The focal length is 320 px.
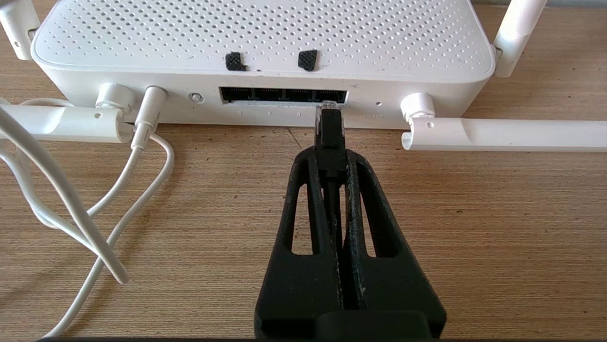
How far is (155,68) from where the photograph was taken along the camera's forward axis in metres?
0.13

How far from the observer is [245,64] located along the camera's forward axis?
130 mm

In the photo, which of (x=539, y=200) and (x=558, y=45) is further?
(x=558, y=45)

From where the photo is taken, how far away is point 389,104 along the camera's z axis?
144mm

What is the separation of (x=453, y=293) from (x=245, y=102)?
11.6 cm

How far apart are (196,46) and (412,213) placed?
11.6cm

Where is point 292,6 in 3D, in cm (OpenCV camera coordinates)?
(-0.5, -7.5, 14.5)

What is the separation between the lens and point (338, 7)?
5.76 inches

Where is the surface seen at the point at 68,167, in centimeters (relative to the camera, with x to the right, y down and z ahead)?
(-10.6, -0.2, 14.3)

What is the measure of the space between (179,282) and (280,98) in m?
0.09

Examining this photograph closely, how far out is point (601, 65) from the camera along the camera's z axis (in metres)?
0.19

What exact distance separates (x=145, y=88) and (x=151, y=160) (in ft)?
0.11

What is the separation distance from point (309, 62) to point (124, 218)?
98 mm

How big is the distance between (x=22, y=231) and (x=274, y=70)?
0.12 meters

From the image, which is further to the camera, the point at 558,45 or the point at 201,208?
the point at 558,45

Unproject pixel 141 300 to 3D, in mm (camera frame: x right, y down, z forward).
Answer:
(-60, 48, 117)

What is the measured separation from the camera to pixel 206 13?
141 mm

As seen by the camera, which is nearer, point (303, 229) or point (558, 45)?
point (303, 229)

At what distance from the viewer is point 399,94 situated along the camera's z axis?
138 millimetres

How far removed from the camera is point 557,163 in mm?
153

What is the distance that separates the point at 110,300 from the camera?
11.6 centimetres
